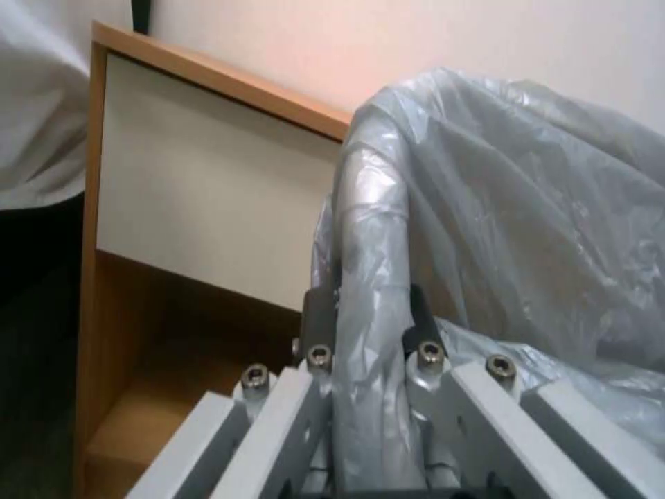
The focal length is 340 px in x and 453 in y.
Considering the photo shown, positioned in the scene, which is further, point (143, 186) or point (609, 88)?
point (609, 88)

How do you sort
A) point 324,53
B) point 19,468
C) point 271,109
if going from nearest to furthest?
point 271,109, point 19,468, point 324,53

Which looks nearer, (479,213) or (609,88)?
(479,213)

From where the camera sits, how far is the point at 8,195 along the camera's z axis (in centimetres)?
31.2

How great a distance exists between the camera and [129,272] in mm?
432

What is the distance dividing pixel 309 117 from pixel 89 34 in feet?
0.898

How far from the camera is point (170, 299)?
2.011 ft

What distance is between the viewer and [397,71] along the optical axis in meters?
0.635

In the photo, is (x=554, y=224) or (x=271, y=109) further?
(x=271, y=109)

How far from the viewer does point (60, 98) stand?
347 millimetres

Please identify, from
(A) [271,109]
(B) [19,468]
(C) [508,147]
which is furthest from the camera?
(B) [19,468]

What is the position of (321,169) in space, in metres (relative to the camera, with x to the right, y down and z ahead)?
(-0.011, -0.066, 0.358)

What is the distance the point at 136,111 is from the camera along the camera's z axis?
324 mm

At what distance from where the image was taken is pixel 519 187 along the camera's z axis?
0.163 meters

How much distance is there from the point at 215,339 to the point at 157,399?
147 millimetres

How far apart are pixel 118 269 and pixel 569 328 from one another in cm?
45.0

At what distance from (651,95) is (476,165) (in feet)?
2.698

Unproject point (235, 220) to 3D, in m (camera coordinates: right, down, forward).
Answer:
(-0.104, -0.027, 0.363)

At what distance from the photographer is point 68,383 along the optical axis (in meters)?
0.523

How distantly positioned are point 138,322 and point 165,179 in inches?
8.91

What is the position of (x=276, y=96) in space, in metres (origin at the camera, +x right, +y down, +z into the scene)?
(-0.052, -0.111, 0.318)

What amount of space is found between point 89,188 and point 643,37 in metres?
0.948

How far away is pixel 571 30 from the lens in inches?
24.99
